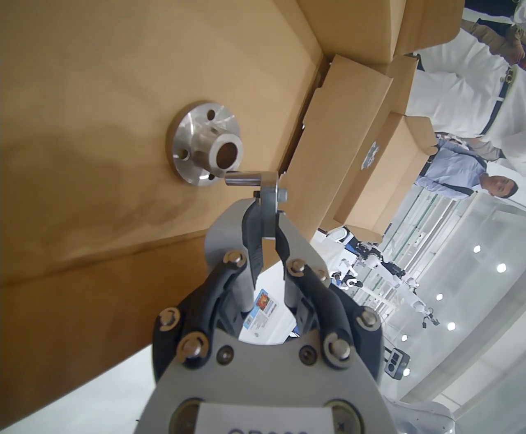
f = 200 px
The true width of the round metal flange located at (207, 148) is 0.043 meters.
Between the round metal flange located at (207, 148) and the white label located at (214, 418), the one that lies farther from the camera is the round metal flange.
Taking depth into account, the white label located at (214, 418) and the round metal flange located at (207, 148) are 0.119 meters apart.
